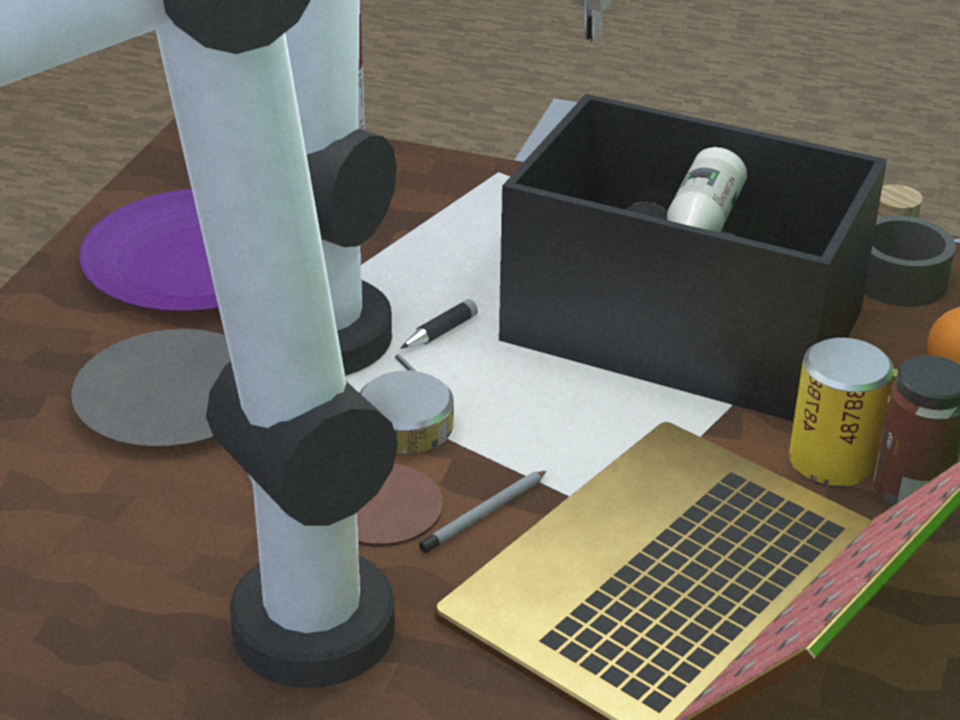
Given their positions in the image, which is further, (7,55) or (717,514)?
(717,514)

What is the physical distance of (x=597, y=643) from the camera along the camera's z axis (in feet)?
4.204

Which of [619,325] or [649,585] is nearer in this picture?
[649,585]

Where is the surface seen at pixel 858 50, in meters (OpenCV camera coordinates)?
(0.902, -0.738, 4.054)

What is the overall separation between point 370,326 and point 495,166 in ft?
1.269

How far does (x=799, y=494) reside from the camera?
1424 mm

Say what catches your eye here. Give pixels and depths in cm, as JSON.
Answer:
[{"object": "laptop", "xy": [684, 580], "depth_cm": 133.7}, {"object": "plate", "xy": [152, 387], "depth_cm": 155.0}]

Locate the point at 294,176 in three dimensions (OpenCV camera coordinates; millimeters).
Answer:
(-113, -112, 1034)

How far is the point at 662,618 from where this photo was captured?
1.302 meters

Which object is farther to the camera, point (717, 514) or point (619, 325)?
point (619, 325)

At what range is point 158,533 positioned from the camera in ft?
4.577

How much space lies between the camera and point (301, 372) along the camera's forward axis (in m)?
1.114

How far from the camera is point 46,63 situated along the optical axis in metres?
0.899

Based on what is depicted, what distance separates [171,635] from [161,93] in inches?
106.48

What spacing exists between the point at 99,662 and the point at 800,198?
782 millimetres

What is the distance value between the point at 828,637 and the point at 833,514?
349 millimetres

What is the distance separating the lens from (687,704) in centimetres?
123.3

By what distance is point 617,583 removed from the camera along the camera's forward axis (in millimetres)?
1333
